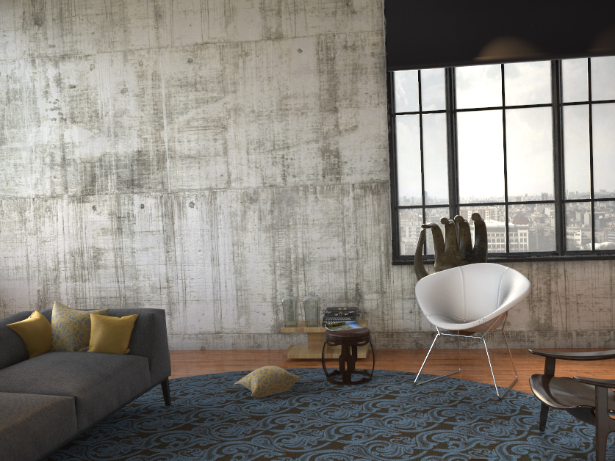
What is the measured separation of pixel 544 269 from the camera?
273 inches

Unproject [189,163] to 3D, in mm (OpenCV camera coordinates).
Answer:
(-1363, -774, 7518)

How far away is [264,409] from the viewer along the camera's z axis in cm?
518

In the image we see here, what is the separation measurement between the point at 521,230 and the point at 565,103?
4.71 ft

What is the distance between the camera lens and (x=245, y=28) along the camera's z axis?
24.1 ft

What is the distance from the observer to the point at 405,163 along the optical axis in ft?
23.7

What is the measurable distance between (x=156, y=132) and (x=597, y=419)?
5639 mm

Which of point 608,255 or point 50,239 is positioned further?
point 50,239

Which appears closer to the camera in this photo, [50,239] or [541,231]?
[541,231]

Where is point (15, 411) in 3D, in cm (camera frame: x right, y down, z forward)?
(-160, 99, 357)

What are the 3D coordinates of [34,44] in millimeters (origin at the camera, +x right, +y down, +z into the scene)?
(-3234, -2210, 7763)

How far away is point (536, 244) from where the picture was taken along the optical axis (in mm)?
7048

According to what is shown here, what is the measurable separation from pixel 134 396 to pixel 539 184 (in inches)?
186

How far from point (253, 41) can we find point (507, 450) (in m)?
5.14

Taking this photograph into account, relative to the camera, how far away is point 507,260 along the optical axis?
22.8 feet

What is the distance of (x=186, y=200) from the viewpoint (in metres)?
7.54

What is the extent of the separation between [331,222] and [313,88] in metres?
1.50

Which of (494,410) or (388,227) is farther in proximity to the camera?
(388,227)

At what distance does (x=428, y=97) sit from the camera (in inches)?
282

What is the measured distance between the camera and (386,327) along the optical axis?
723 centimetres

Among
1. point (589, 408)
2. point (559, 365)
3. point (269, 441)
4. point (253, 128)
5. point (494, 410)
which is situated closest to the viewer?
point (589, 408)

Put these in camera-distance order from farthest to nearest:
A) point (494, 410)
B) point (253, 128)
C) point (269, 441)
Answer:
point (253, 128)
point (494, 410)
point (269, 441)

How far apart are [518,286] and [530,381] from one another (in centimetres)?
130
